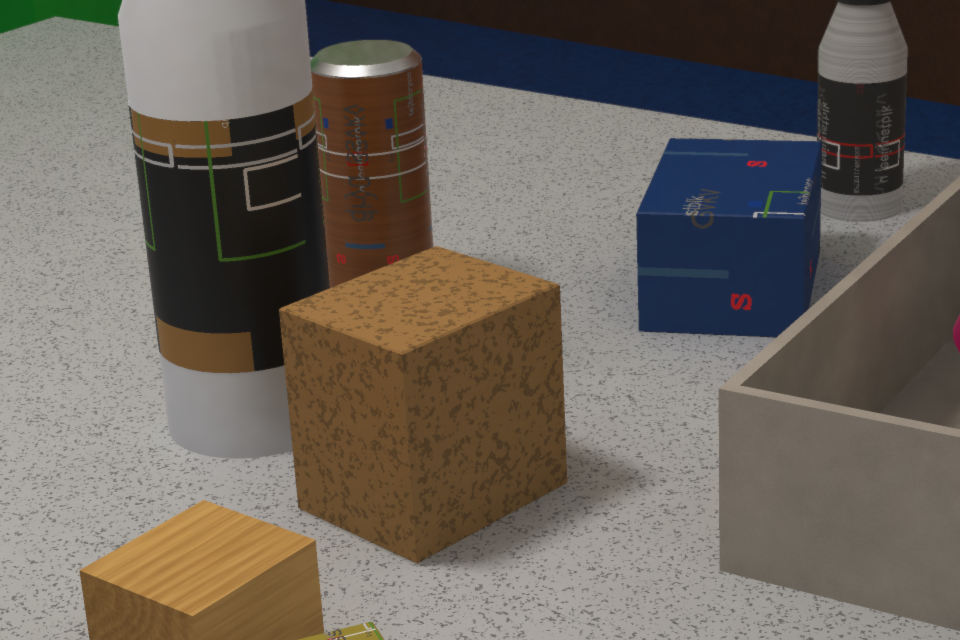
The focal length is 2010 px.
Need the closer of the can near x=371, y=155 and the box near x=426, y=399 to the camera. box
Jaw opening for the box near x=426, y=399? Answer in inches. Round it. 4
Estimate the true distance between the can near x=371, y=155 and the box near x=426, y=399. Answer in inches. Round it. 9
